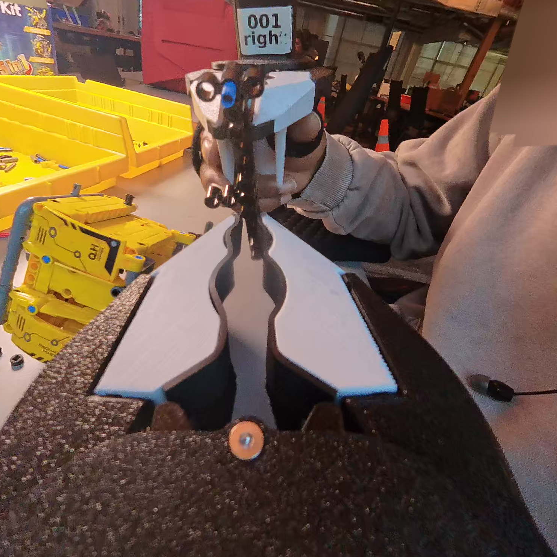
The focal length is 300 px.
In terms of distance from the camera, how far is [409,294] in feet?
1.283

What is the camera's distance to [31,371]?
8.03 inches

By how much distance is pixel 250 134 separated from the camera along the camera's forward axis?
0.362 ft

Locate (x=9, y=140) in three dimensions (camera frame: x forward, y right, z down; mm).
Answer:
(449, -447, -229)

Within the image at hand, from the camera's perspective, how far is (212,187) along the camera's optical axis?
5.32 inches

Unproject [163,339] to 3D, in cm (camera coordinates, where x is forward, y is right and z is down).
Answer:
(7.5, -2.9, 1.5)

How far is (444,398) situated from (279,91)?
0.127m

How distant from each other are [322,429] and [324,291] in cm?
4.0

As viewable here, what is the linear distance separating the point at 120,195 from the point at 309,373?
452 mm

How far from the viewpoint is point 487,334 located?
0.725ft

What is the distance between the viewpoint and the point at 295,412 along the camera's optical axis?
218 millimetres

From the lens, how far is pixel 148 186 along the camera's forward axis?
47.0cm

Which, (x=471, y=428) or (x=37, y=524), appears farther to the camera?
(x=471, y=428)

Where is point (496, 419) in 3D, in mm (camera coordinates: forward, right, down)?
(204, 131, 84)

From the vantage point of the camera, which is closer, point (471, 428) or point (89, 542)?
point (89, 542)

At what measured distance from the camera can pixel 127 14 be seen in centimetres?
385.2

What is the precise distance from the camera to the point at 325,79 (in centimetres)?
16.4

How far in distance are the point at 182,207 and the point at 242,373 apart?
290 millimetres

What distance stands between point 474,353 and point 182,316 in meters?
0.219
